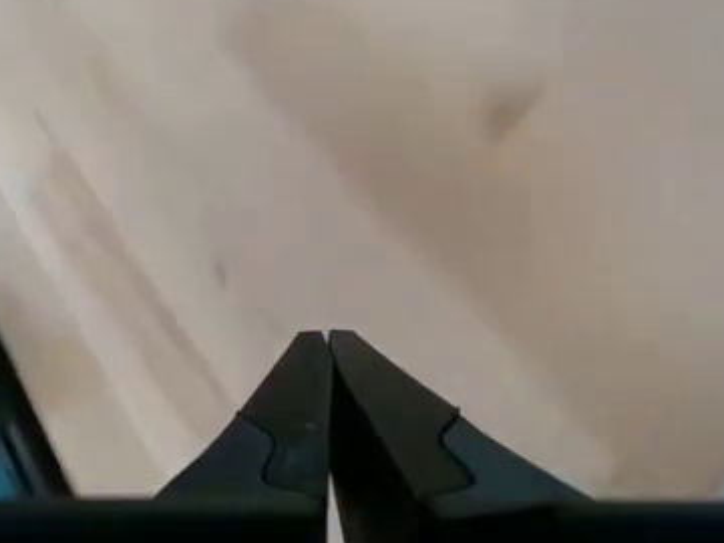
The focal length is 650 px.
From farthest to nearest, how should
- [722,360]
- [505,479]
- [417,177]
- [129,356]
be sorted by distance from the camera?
[129,356], [417,177], [722,360], [505,479]

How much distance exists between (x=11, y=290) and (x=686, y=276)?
12.20 inches

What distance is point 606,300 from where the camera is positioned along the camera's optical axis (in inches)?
8.48

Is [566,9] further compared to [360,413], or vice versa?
[566,9]

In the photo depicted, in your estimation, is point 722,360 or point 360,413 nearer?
point 360,413

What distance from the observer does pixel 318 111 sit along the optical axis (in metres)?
0.265

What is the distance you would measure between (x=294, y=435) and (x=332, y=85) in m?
0.217

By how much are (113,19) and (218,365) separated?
191 mm

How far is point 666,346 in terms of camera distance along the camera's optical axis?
0.680 ft

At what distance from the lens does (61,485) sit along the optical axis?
29.8 centimetres

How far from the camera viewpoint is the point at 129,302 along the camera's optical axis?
29.5 centimetres

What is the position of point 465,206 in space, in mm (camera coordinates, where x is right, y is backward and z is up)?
(35, -237, 23)

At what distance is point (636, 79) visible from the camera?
0.219m

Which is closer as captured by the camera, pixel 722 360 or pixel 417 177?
pixel 722 360

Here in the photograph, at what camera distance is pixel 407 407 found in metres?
0.078

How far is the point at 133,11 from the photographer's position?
31.7cm

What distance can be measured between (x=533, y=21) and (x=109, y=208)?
0.205m

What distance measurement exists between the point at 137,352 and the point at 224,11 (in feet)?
0.534

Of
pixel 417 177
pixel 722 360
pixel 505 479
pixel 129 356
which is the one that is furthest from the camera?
pixel 129 356

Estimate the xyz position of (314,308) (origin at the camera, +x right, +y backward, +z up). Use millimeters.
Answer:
(-19, -256, -14)

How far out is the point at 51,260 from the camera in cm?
32.0

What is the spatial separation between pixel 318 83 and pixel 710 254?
0.152m

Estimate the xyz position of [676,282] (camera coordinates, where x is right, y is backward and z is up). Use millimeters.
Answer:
(92, -208, -3)
